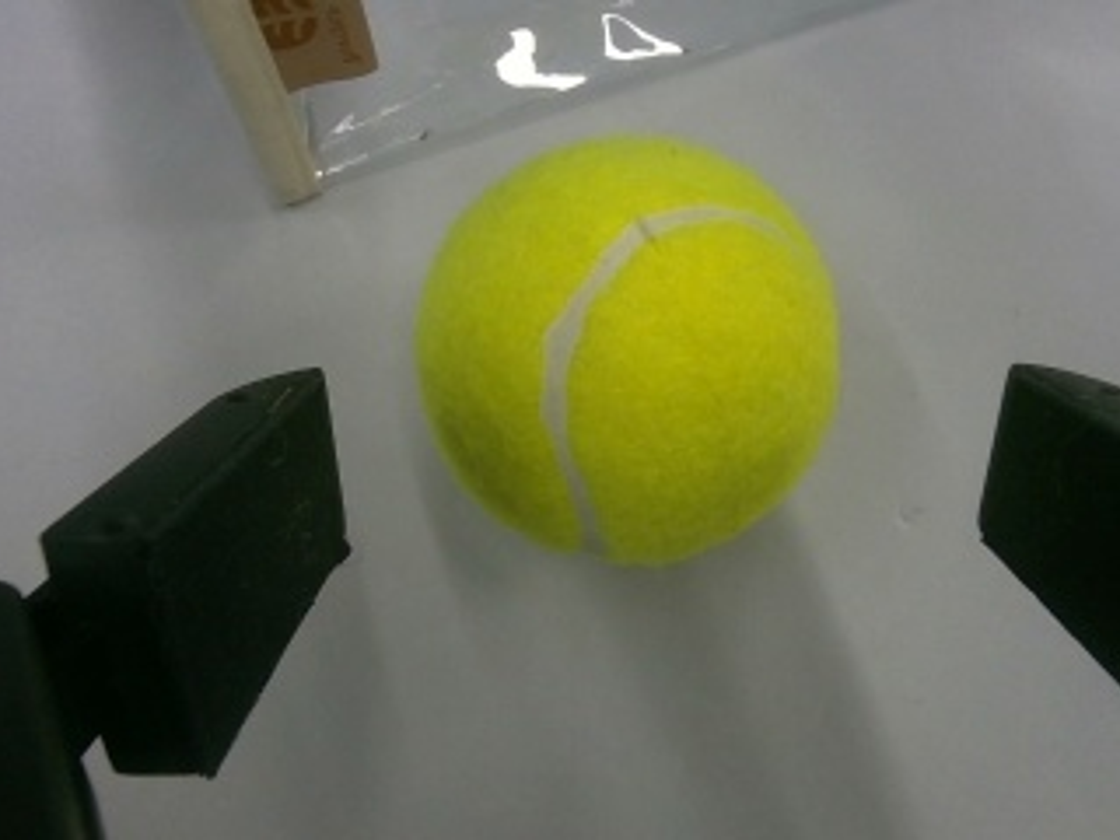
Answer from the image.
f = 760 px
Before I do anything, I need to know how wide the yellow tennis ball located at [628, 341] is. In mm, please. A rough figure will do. roughly 60 mm
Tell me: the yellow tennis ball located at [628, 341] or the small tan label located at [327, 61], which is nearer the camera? The nearer one is the yellow tennis ball.
